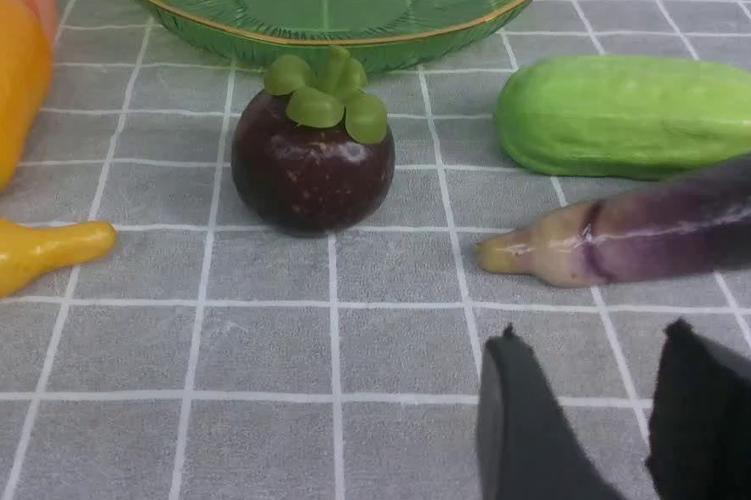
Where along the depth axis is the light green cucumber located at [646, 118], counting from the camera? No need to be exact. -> 12 in
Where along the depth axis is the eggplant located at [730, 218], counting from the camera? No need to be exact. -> 10 in
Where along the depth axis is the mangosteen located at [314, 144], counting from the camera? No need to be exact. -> 11 in
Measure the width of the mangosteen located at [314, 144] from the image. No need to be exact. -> 2 in
